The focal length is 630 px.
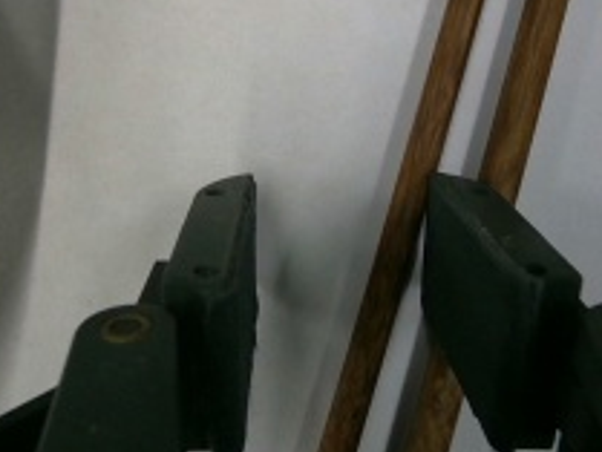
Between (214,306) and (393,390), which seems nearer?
(214,306)

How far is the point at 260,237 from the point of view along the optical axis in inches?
4.46

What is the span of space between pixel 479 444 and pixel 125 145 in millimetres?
85

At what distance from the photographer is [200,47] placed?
0.109 meters

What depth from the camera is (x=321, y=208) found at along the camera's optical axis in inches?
4.44

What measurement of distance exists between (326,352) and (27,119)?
69mm

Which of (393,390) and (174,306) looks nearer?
(174,306)

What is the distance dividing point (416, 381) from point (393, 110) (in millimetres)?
50

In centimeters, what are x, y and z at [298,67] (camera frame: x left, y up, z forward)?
(0.1, 2.8, 10.9)

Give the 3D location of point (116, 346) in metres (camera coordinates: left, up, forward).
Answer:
(0.018, -0.012, 0.063)

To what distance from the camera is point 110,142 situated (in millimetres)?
111

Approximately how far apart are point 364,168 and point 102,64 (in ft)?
0.165

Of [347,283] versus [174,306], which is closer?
[174,306]

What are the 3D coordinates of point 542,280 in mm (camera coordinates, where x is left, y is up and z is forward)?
(-26, -6, 68)

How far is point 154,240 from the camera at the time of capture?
4.45 inches

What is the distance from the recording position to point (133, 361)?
6.1 centimetres

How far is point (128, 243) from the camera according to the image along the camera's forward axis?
0.113 m

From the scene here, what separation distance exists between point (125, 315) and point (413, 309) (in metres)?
0.062

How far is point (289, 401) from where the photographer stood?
4.62 inches

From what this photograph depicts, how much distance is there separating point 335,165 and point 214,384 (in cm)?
5.2

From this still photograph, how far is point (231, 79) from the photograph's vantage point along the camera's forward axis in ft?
0.359
